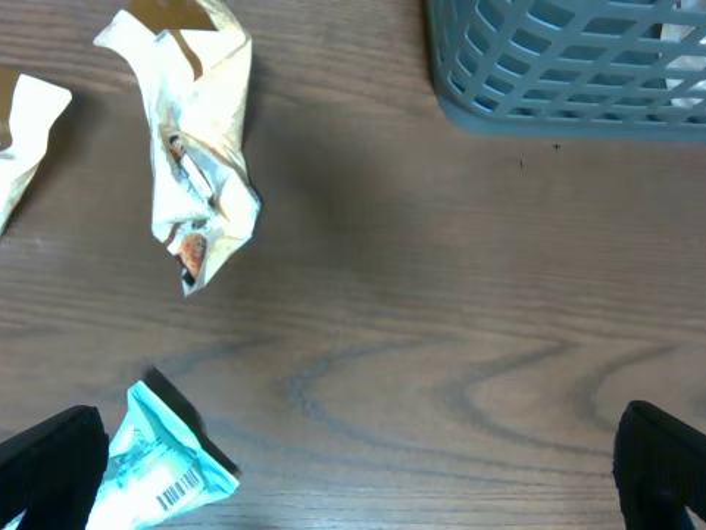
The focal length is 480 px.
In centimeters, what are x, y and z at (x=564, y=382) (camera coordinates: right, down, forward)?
(15.0, 8.3, 34.6)

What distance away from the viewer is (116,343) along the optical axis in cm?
30.3

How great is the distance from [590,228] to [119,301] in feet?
1.161

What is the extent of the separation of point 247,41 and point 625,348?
336mm

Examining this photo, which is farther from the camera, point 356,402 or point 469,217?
point 469,217

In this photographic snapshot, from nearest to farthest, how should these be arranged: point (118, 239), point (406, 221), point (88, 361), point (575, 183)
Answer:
point (88, 361) < point (118, 239) < point (406, 221) < point (575, 183)

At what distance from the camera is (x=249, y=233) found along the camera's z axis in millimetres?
326

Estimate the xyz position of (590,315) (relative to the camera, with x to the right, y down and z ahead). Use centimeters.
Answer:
(17.7, 3.8, 36.3)

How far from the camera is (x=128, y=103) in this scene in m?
0.350

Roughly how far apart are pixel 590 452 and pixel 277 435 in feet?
0.708

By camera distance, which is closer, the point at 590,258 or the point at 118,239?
the point at 118,239

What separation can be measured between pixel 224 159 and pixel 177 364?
13.6cm

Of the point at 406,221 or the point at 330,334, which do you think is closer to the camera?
the point at 330,334

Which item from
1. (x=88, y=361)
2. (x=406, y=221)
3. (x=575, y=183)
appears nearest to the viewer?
(x=88, y=361)

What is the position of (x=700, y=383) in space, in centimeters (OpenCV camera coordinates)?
(25.8, 8.8, 36.3)

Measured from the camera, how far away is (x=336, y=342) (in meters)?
0.327

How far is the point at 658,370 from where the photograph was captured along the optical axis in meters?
0.360

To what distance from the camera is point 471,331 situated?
34.5 cm

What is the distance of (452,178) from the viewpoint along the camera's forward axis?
37.6cm

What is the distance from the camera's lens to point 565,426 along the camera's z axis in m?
0.337

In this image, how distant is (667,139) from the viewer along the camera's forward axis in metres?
0.413

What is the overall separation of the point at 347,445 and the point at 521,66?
0.265 meters
